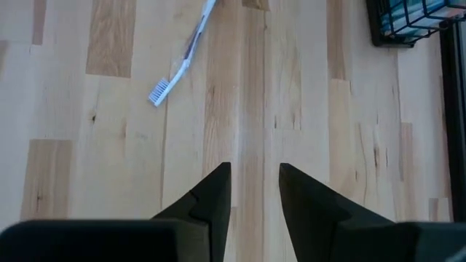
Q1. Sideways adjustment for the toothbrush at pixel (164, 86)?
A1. 3.5in to the left

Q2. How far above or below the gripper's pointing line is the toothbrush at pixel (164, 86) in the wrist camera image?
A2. 0.3in up

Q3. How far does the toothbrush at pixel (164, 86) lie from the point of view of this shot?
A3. 10.7in

